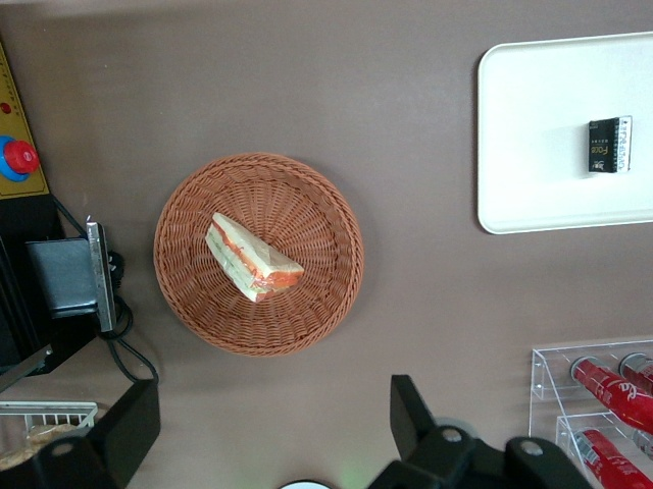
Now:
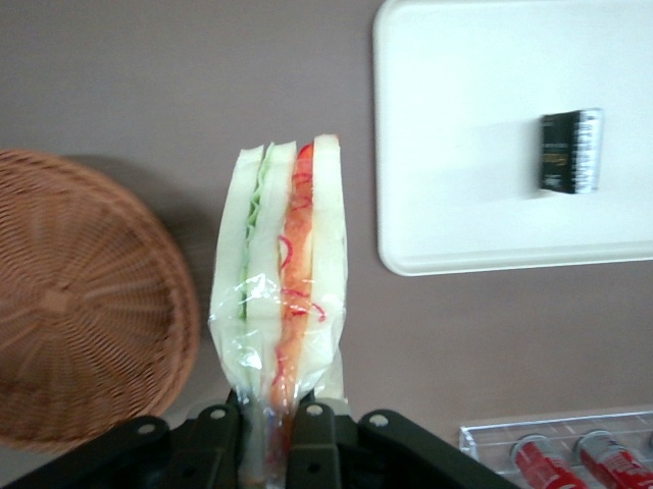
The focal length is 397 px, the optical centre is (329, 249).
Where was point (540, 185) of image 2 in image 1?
[589, 169]
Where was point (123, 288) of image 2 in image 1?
[306, 245]
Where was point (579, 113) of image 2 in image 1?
[618, 119]
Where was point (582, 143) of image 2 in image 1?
[620, 138]
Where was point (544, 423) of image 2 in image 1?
[595, 346]
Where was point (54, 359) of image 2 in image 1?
hidden
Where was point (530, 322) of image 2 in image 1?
[583, 268]
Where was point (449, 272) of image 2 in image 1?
[525, 232]
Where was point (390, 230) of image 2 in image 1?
[484, 203]
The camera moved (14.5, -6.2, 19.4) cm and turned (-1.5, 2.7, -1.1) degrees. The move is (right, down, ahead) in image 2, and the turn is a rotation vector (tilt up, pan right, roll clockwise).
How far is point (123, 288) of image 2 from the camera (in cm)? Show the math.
Same point in image 1: (306, 245)
Lens distortion: small
With the camera's turn undone = (306, 245) rotated by (1.5, -2.7, 1.1) degrees = (287, 234)
Parallax in x = 287 − 123 = 164 px
Pixels from centre = 287 − 329 = -42 px
Depth = (focal length × move right − pixels from centre × move ahead) / parallax = (397 × 14.5 − (-42) × 19.4) / 164 = (5756.5 − (-814.8)) / 164 = 6571.3 / 164 = 40.1 cm
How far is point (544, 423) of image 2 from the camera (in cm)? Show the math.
Same point in image 1: (595, 346)
Lens distortion: small
With the camera's turn undone = (595, 346) rotated by (1.5, -2.7, 1.1) degrees = (565, 337)
Parallax in y = 337 − 423 = -86 px
Pixels from centre = 337 − 249 = 88 px
Depth = (focal length × move down − pixels from centre × move ahead) / parallax = (397 × (-6.2) − 88 × 19.4) / (-86) = (-2461.4 − 1707.2) / (-86) = -4168.6 / (-86) = 48.5 cm
